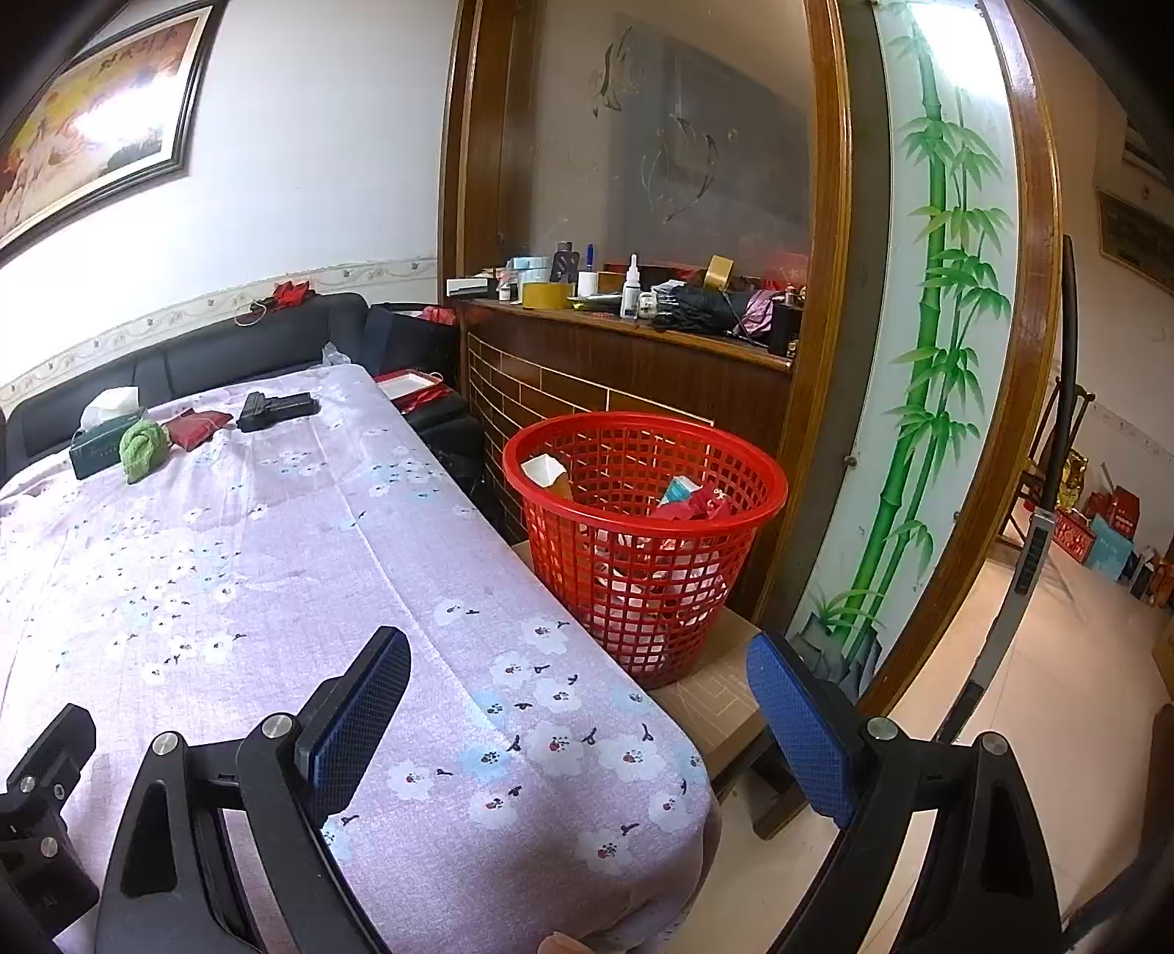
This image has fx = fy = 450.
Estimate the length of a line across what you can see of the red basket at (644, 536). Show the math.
Actual size ≈ 19.0 cm
Opposite edges: (501, 455), (733, 585)
Apparent size = √((733 - 501)² + (585 - 455)²) = 266 px
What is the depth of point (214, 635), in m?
0.190
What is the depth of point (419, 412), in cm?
116.7
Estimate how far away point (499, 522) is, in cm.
120.3
